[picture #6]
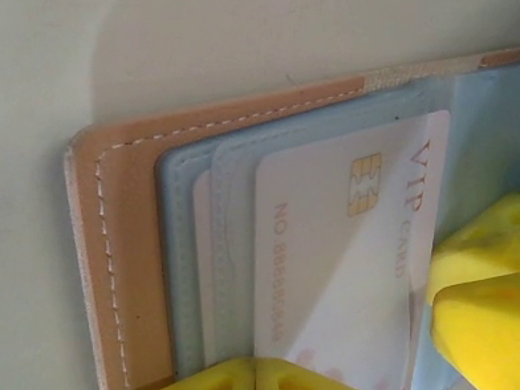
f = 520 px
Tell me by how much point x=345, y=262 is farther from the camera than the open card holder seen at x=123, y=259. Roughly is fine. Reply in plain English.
Roughly 1 inch farther from the camera.
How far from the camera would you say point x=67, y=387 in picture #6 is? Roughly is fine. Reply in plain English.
Maybe 3 inches.
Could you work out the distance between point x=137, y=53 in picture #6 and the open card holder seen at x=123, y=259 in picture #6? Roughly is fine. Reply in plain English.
Just about 1 inch.
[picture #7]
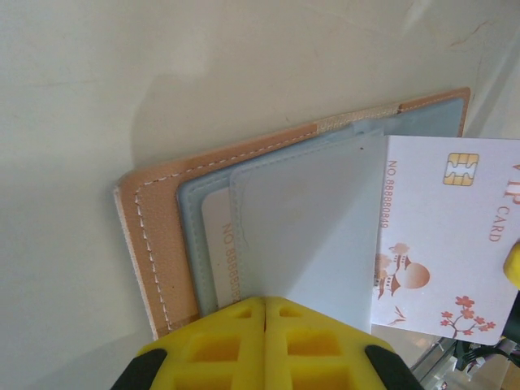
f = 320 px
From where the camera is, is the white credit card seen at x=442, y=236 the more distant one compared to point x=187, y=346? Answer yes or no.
Yes
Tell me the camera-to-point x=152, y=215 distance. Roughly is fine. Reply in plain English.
3 inches or so.
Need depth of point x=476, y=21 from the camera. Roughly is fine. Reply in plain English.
Roughly 6 inches from the viewpoint.
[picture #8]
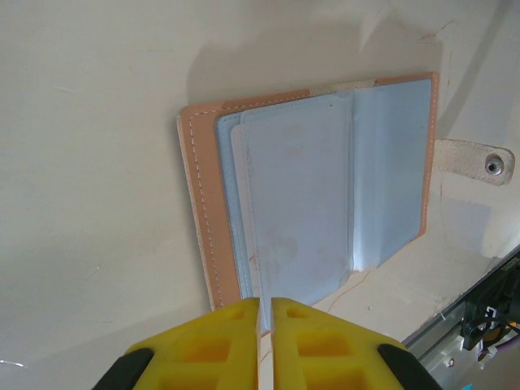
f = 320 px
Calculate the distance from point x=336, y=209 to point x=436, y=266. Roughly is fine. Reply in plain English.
Somewhere around 6 inches.
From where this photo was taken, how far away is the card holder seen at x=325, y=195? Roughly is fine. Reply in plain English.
It's 6 inches away.
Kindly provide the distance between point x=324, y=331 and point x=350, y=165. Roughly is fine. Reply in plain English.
About 4 inches, straight-line.
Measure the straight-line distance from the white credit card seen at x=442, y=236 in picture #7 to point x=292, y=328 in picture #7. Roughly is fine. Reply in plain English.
~3 inches
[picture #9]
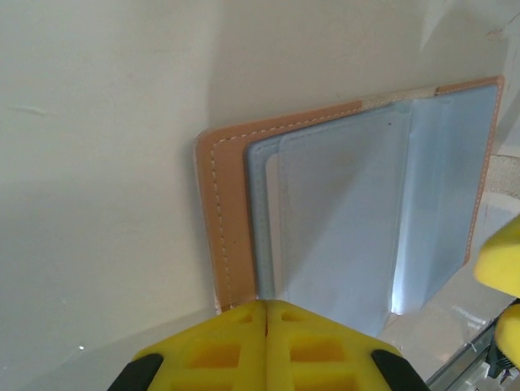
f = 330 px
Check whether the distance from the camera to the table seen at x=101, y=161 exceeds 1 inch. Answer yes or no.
Yes
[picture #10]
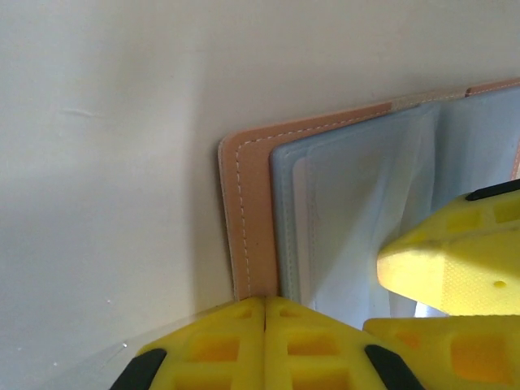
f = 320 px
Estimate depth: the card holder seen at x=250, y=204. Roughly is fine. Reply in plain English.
I'd estimate 3 inches.
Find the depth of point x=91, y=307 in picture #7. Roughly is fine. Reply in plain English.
Looks like 3 inches.
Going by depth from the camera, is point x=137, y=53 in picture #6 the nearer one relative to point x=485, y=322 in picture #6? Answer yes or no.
Yes
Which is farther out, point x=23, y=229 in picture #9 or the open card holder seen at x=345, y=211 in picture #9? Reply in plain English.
The open card holder seen at x=345, y=211 in picture #9 sits farther back.
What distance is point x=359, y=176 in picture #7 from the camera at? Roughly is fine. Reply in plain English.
Looks like 4 inches.
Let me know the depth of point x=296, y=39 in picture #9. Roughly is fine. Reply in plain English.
About 3 inches from the camera.
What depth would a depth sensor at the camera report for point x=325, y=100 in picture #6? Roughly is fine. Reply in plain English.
Its depth is about 4 inches.
